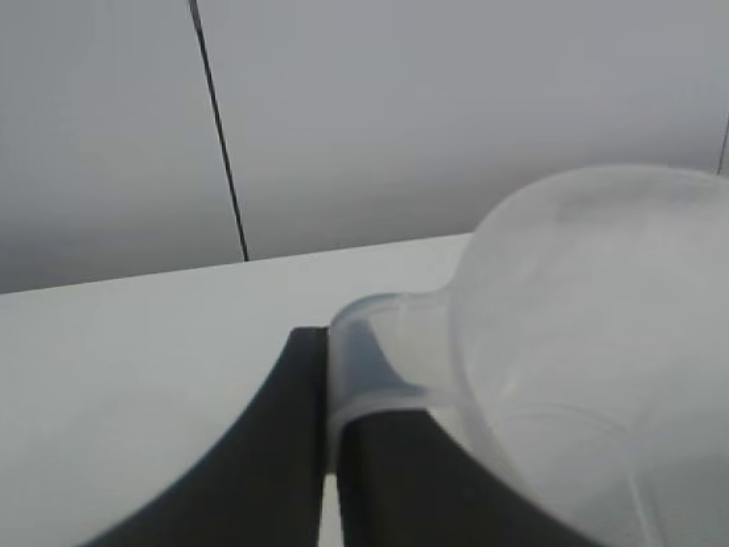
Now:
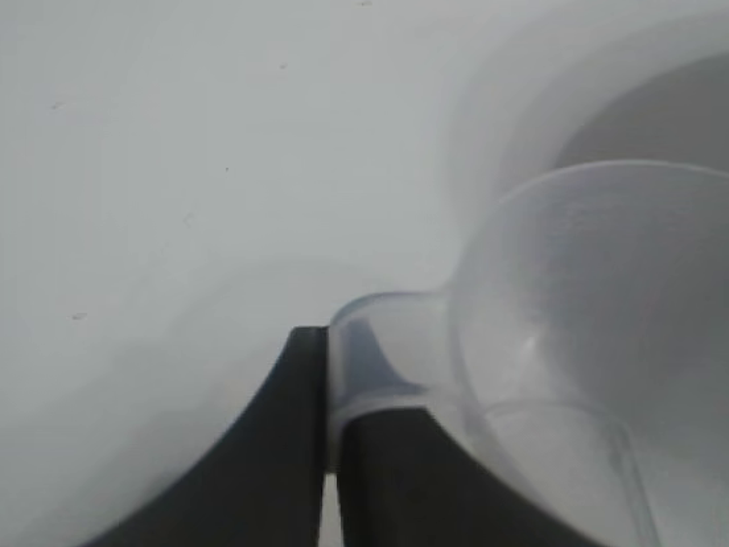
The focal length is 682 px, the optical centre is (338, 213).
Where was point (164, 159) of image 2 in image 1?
hidden
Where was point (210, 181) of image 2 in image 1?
hidden
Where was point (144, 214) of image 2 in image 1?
hidden
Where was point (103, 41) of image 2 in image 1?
[226, 343]
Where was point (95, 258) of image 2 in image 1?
out of view
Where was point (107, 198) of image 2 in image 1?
hidden
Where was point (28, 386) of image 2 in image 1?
out of view
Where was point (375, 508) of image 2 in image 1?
on the gripper
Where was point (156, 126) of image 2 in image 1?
hidden
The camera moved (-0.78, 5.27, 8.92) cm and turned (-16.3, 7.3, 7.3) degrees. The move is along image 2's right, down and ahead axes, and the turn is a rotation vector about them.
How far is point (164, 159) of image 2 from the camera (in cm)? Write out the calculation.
Same point in image 1: hidden, so can't triangulate
Estimated depth ≈ 25.9 cm
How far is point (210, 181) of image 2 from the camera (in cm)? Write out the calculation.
Same point in image 1: hidden, so can't triangulate
Estimated depth ≈ 24.8 cm
